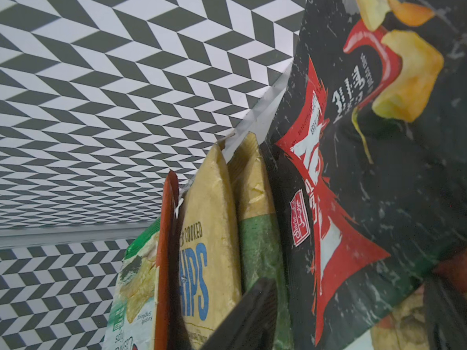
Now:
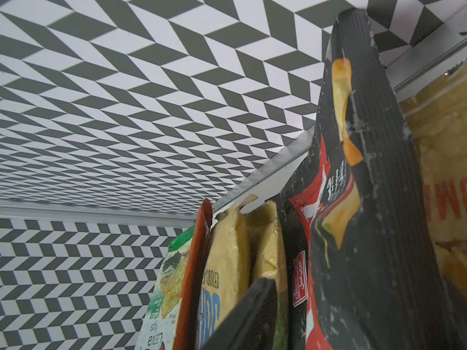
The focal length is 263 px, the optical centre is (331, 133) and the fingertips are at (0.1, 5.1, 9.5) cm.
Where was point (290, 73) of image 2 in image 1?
[253, 12]
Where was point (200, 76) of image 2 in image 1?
[159, 19]
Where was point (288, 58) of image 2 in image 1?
out of view
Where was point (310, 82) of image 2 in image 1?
[274, 22]
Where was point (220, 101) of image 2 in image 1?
[181, 54]
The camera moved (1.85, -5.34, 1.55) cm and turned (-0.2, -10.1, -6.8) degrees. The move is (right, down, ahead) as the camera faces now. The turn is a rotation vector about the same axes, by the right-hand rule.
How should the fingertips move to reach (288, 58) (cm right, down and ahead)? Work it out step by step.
Match in image 1: out of view, so can't triangulate
Depth by eye ~ 18.6 cm
Right of the camera ~ -3.0 cm
Down from the camera ~ -5.0 cm
From the fingertips = (right, down, depth) - fingertips = (-3.0, -5.0, 18.6) - (0.1, 5.1, 9.5) = (-3.1, -10.1, 9.1) cm
Between the fingers? no
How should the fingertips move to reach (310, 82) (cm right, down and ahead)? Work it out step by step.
Match in image 1: (274, 22)
Lens distortion: small
Without the rotation = (274, 22) rotated by (0.2, 10.1, 6.8) degrees = (334, 20)
Shift in y = 20 - 82 = -62 px
Pixels from centre = 20 - 133 = -113 px
Depth = (focal length * move down - pixels from centre * move ahead) / shift = (263 * (-5.34) - (-113) * 1.55) / (-62) = (-1404.42 - (-175.15)) / (-62) = -1229.27 / (-62) = 19.8 cm
Right of the camera ~ -1.6 cm
Down from the camera ~ -3.6 cm
From the fingertips = (right, down, depth) - fingertips = (-1.6, -3.6, 19.8) - (0.1, 5.1, 9.5) = (-1.7, -8.7, 10.3) cm
Between the fingers? no
